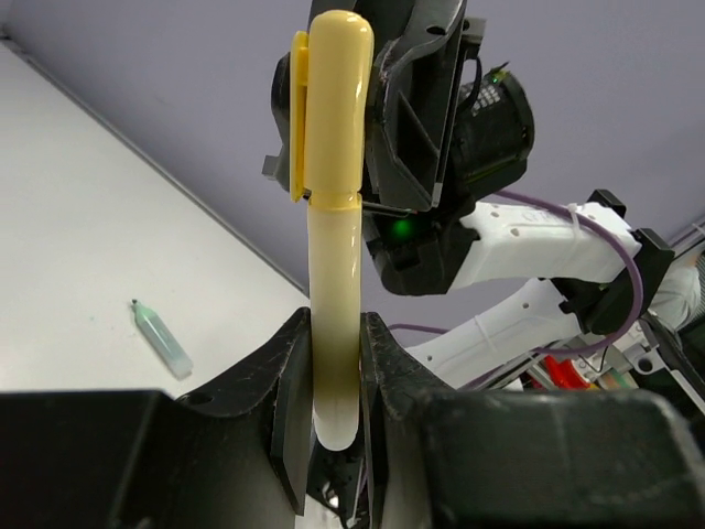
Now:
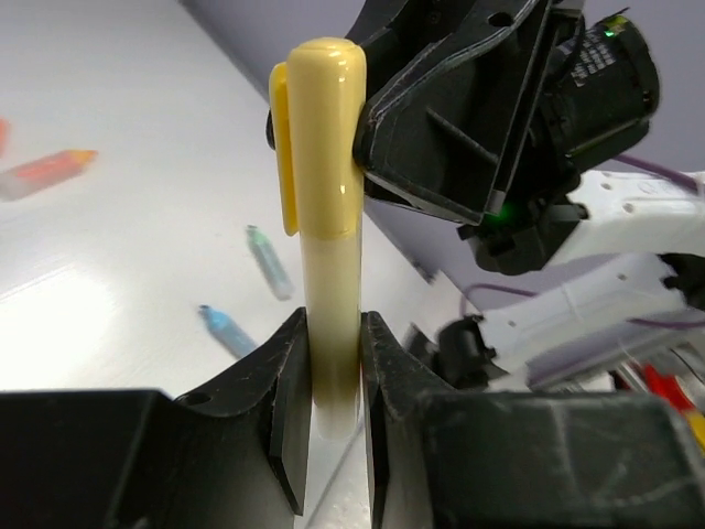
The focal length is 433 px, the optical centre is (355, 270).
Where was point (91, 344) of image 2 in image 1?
out of view
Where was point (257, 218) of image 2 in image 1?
[141, 289]
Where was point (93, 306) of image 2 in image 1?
out of view
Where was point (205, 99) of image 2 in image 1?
[61, 161]
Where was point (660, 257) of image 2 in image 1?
[552, 282]
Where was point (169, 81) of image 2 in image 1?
[10, 143]
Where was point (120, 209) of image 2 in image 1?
out of view
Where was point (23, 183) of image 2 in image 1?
out of view
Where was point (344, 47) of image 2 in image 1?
moved
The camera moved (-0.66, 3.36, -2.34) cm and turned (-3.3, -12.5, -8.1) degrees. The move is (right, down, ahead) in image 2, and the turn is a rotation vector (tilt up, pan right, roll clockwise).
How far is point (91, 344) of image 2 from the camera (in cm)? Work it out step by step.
In image 1: out of view, so can't triangulate
Depth by eye ≈ 36.3 cm
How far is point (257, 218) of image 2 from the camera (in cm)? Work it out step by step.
In image 1: (141, 289)
Lens distortion: small
Without the rotation = (141, 289) rotated by (3.3, 12.5, 8.1) degrees = (249, 242)
Disparity in y = 242 − 218 = 24 px
Pixels from centre = 242 − 270 = -28 px
Depth = (focal length × move down − pixels from centre × move ahead) / disparity = (433 × 3.36 − (-28) × (-2.34)) / 24 = (1454.88 − 65.52) / 24 = 1389.36 / 24 = 57.9 cm
